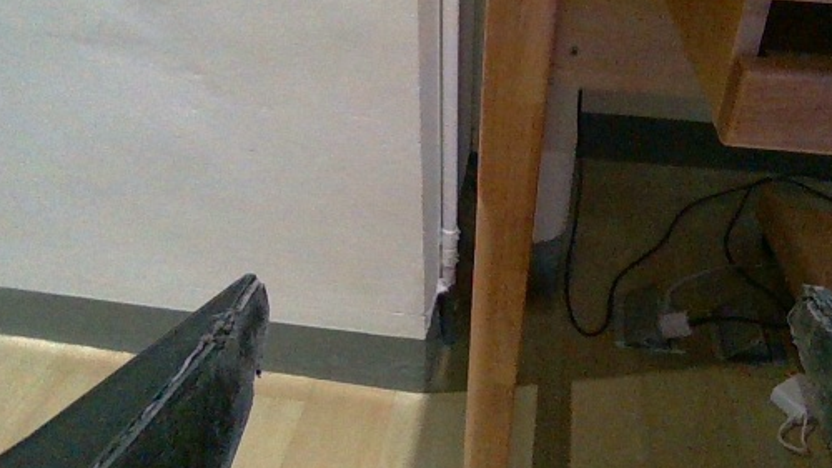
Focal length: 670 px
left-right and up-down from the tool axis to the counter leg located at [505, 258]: right: 1.5 centimetres, down: 21.1 centimetres
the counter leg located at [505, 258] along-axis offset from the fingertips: 28.1 centimetres
